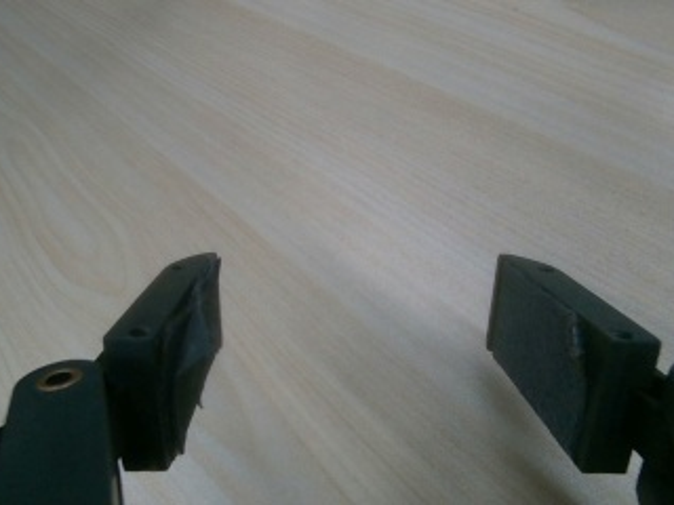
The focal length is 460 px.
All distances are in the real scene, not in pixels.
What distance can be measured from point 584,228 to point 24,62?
11.51 inches

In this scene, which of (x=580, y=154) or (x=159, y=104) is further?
(x=159, y=104)

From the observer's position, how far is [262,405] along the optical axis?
0.13 m

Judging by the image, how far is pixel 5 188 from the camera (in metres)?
0.20

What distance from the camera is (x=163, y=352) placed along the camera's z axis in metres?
0.07

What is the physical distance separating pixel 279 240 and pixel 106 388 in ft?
0.32

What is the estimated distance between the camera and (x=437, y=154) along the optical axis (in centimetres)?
15.4

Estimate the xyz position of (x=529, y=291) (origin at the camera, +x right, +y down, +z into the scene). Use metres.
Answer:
(0.035, 0.007, 0.085)

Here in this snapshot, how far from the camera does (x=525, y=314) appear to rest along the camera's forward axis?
3.45 inches

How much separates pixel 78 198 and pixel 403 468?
0.540ft

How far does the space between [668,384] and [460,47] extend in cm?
14.3

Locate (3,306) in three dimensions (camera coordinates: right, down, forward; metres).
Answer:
(-0.132, 0.021, 0.173)

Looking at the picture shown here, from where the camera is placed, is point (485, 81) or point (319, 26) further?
point (319, 26)

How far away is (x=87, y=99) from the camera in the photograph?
218 millimetres

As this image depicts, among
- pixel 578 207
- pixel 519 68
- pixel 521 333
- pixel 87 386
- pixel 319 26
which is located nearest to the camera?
pixel 87 386

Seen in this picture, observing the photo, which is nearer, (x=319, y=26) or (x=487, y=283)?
(x=487, y=283)

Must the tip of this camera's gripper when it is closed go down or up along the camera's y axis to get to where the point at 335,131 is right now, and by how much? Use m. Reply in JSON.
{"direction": "up", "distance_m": 0.051}

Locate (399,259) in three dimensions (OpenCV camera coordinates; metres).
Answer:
(0.019, 0.002, 0.141)

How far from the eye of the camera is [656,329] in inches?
4.61

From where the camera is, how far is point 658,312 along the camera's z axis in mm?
118

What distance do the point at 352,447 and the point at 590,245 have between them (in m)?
0.09

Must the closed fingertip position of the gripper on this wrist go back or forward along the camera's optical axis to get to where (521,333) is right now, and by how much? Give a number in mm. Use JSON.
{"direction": "back", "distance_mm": 24}

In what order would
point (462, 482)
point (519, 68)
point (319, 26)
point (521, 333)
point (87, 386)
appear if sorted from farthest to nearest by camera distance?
1. point (319, 26)
2. point (519, 68)
3. point (462, 482)
4. point (521, 333)
5. point (87, 386)

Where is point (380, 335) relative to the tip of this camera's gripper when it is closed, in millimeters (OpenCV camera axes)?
(9, 17, 20)

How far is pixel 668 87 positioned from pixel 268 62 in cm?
14.4

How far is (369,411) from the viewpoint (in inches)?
4.88

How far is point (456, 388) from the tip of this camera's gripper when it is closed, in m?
0.04
